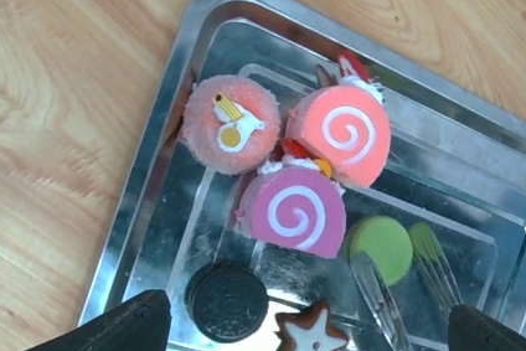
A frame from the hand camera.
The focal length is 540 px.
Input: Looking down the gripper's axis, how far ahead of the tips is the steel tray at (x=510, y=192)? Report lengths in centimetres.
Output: ~20.2 centimetres
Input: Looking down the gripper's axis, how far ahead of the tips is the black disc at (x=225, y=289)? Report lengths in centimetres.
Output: ~9.8 centimetres
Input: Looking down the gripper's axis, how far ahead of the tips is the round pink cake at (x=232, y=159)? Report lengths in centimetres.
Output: ~13.9 centimetres
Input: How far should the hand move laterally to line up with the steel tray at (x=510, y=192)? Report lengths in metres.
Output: right by 0.145 metres
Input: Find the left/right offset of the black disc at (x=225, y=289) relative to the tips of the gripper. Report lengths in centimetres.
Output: left by 5.1 centimetres
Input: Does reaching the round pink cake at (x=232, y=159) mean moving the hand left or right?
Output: left
